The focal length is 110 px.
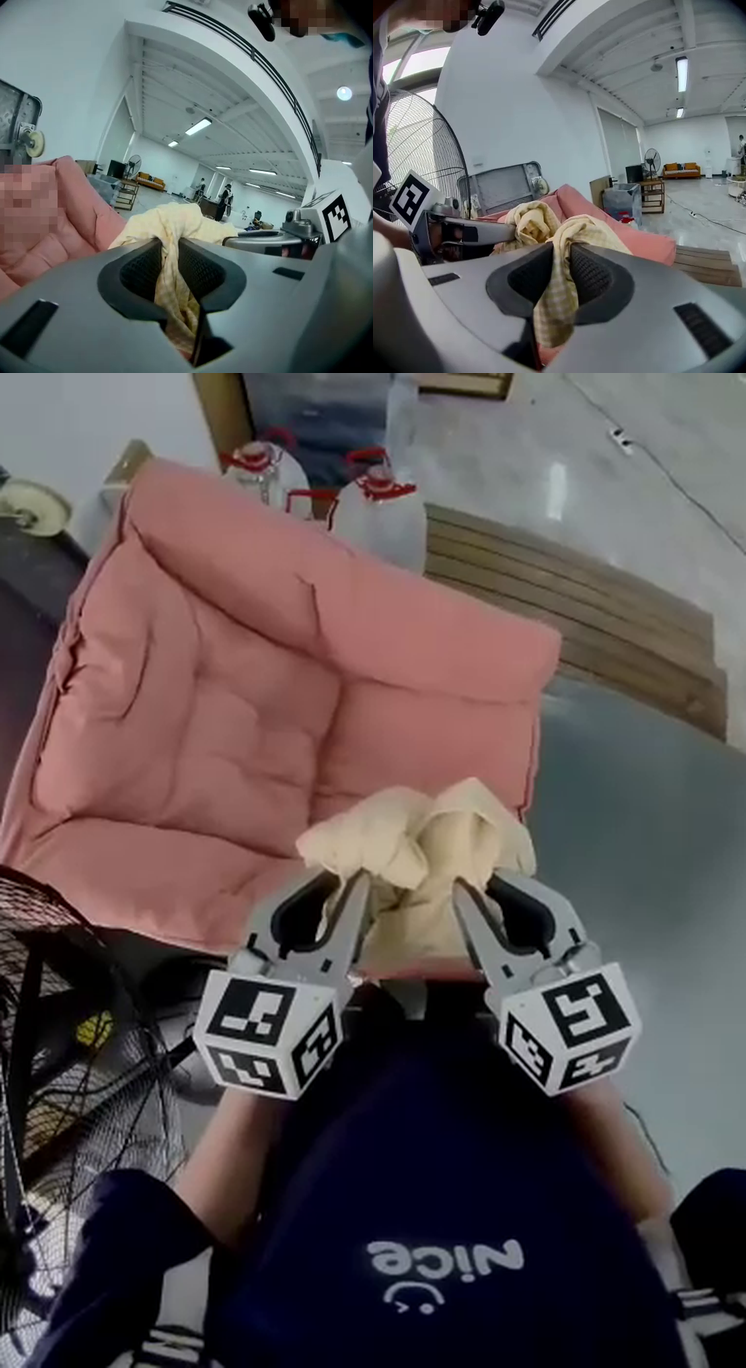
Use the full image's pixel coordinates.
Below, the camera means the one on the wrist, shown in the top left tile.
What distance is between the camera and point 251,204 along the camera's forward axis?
5.893m

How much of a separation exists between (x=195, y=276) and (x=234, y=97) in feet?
8.049

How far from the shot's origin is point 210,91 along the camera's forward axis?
169.3cm

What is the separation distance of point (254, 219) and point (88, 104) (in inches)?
307.47

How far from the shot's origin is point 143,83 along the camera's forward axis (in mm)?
1759

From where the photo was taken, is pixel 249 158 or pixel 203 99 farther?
pixel 249 158

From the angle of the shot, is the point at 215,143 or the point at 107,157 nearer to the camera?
the point at 107,157

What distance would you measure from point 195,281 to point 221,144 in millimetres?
4450

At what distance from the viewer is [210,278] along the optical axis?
0.067 metres

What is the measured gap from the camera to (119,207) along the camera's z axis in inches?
94.02

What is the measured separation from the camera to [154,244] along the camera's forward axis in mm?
90

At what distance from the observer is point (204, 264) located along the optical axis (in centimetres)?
7.3

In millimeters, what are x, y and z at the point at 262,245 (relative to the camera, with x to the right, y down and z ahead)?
(88, 67, 108)

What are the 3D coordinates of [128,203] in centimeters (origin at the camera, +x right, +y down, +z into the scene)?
(-153.3, 47.1, 267.2)

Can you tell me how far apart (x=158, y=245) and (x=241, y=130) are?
129.98 inches

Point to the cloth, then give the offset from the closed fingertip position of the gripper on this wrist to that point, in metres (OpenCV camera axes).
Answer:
[170, 256], offset (-0.004, 0.019, -0.011)

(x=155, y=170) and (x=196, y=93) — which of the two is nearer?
(x=196, y=93)

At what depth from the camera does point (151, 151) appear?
477.8 centimetres
